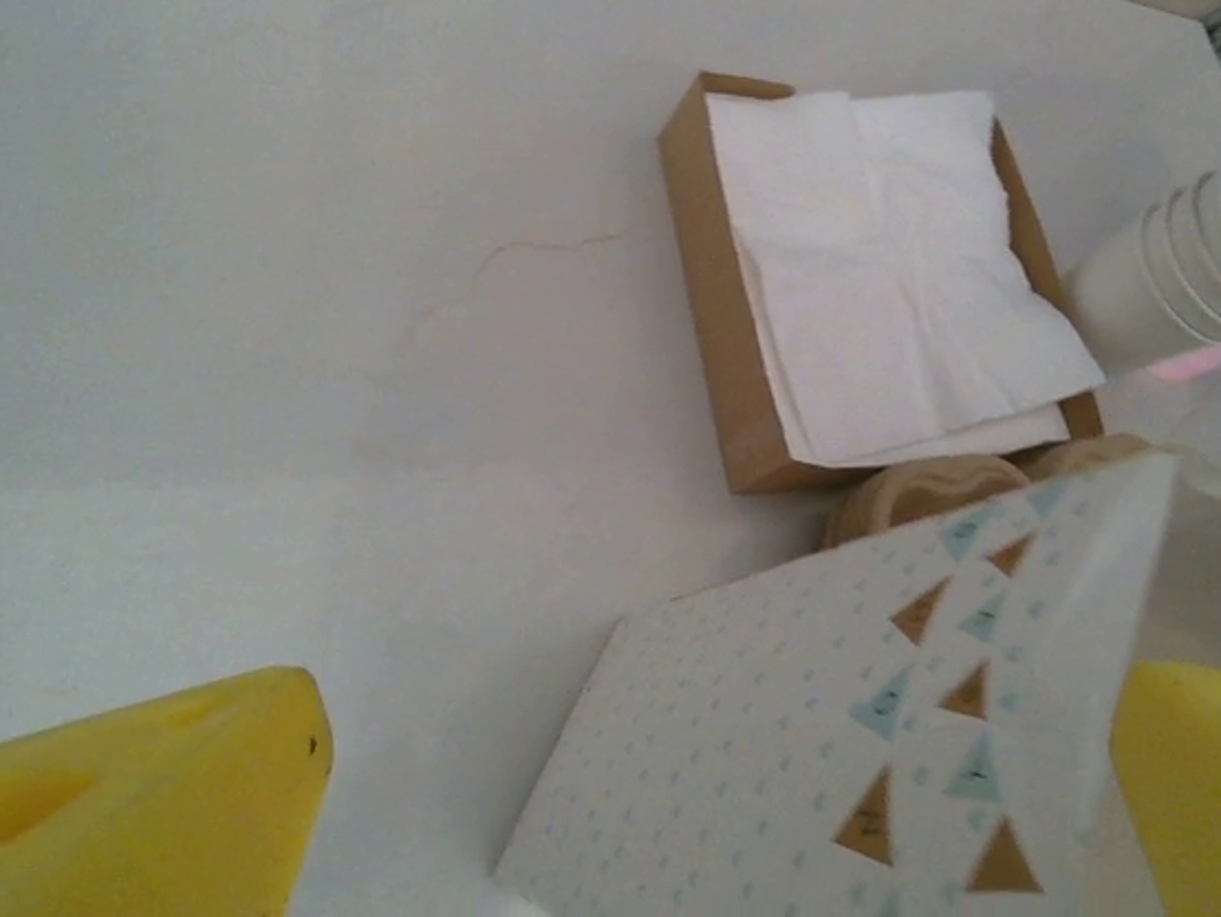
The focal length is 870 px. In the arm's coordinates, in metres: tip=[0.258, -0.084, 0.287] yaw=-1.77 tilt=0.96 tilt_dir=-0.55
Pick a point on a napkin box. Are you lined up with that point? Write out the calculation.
Napkin box: pixel (873, 281)
Spot straight below the gripper: (397, 762)
Gap right in the picture ≈ 0.202 m
Gap up in the picture ≈ 0.229 m
Picture right, in the arm's axes = (cos(yaw), sin(yaw)) = (cos(-1.77), sin(-1.77)) = (-0.198, -0.980)
Picture up, in the arm's axes = (-sin(yaw), cos(yaw)) = (0.980, -0.198)
Move = gap right × picture right + gap up × picture up = 0.202 × (-0.198, -0.980) + 0.229 × (0.980, -0.198) = (0.184, -0.243) m
Target = tip + move = (0.258, -0.084) + (0.184, -0.243) = (0.442, -0.327) m
Length of the move = √(0.184² + (-0.243)²) = 0.305 m
Lined up (within 0.02 m)? 0.305 ≥ 0.02, so no
